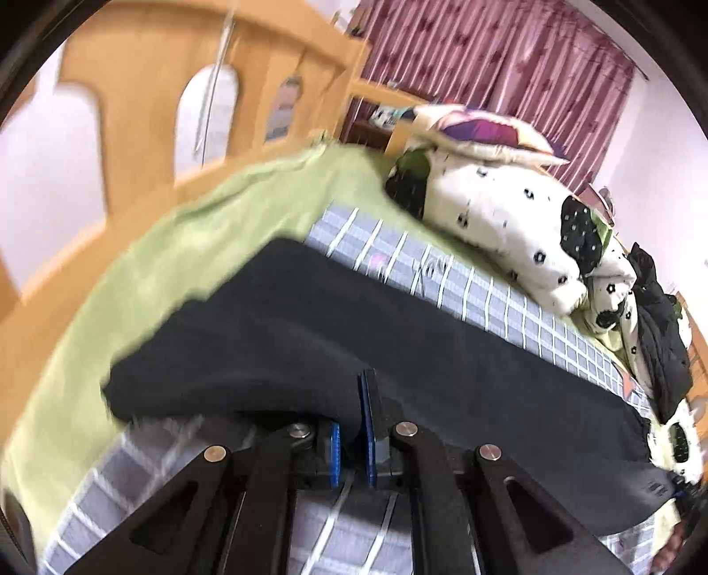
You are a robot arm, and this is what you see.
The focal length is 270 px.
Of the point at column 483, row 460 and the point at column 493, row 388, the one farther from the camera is the point at column 493, row 388.
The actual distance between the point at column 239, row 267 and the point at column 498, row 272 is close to fifty centimetres.
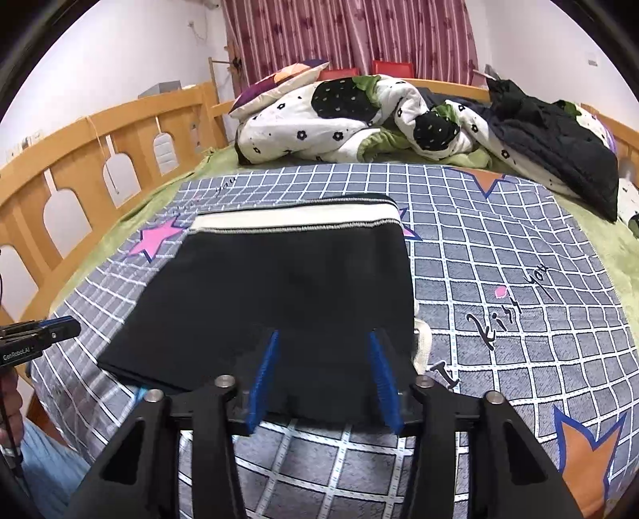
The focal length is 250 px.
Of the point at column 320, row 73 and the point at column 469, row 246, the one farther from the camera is the point at column 320, row 73.
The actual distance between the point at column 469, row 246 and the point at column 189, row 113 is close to one hundred sixteen centimetres.
